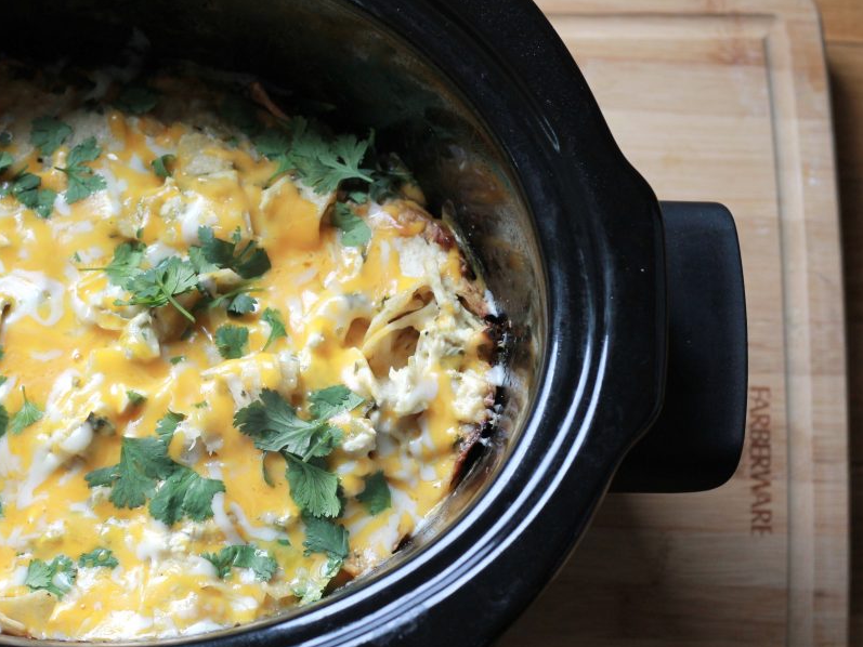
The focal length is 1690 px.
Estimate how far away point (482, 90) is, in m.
0.558
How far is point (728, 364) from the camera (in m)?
0.568
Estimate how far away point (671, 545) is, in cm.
68.5
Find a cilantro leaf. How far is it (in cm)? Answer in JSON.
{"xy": [285, 428], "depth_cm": 59.1}
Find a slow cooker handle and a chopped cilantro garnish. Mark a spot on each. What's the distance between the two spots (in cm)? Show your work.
Slow cooker handle: at (697, 359), depth ≈ 56.9 cm
Chopped cilantro garnish: at (157, 478), depth ≈ 59.2 cm
Difference in the image plane ≈ 18.9 cm
Depth difference = 59.2 - 56.9 = 2.3 cm
Straight-line distance = √(difference in the image plane² + depth difference²) = √(18.9² + 2.3²) = 19.0 cm
